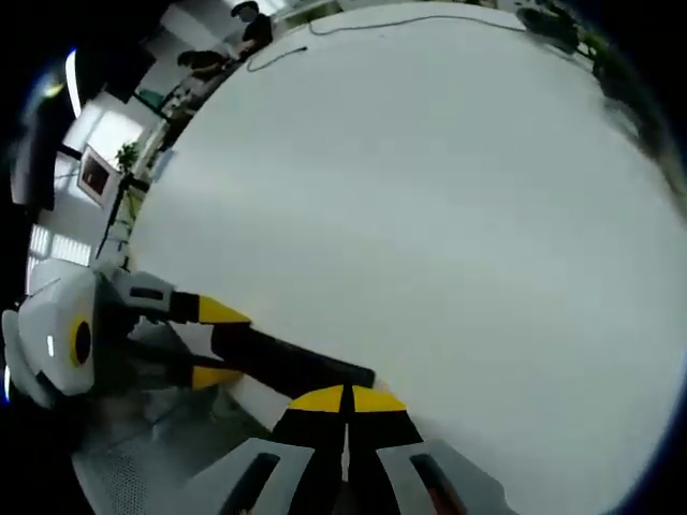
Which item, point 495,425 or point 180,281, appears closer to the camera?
point 495,425

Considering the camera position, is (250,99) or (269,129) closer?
(269,129)

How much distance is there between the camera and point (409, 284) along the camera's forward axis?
139 mm

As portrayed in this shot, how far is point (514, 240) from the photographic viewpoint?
0.12 m

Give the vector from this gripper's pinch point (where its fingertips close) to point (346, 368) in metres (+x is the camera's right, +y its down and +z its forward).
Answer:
(-0.010, 0.003, 0.007)

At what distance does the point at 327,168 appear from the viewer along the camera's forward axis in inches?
7.34

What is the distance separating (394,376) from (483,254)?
3.73 inches

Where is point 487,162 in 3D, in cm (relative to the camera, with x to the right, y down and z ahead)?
(11.0, -8.7, 13.2)

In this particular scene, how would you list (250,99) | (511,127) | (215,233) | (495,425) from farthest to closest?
(250,99), (215,233), (511,127), (495,425)

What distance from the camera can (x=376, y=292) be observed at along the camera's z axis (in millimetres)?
146

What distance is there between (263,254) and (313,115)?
178mm

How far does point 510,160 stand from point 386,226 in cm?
11.9

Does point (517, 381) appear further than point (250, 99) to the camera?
No

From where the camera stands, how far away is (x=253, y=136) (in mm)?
258

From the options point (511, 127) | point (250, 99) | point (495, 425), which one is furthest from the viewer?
point (250, 99)

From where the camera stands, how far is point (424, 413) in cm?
11.5

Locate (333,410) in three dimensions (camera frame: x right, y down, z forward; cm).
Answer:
(-0.4, 5.0, 7.5)

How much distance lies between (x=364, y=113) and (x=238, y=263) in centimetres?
19.9

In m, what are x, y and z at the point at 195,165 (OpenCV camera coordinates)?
(-0.284, -0.212, 0.327)

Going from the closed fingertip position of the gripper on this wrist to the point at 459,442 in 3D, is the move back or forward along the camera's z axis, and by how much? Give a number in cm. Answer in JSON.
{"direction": "back", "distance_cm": 2.7}

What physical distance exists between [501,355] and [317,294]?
0.432 feet

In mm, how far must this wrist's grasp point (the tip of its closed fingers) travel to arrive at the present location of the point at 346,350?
21

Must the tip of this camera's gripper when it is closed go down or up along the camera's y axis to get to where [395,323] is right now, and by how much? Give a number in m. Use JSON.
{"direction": "up", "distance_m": 0.026}

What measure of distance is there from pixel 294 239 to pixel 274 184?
0.252ft

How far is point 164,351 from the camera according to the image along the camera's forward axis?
0.411ft

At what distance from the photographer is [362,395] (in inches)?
3.42

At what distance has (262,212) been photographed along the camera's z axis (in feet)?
0.68
